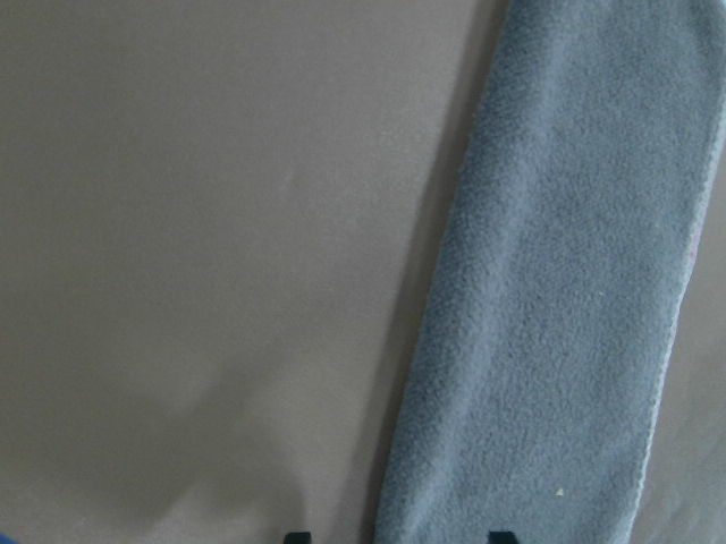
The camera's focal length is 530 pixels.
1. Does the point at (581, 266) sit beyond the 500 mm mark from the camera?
no
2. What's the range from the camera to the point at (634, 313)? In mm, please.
212
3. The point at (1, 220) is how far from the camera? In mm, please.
125
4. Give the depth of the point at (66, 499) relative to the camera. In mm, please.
134
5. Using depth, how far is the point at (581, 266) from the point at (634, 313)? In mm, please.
35
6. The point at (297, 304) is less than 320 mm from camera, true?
yes
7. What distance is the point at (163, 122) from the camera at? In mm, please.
138
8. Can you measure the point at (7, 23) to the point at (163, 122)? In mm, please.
40
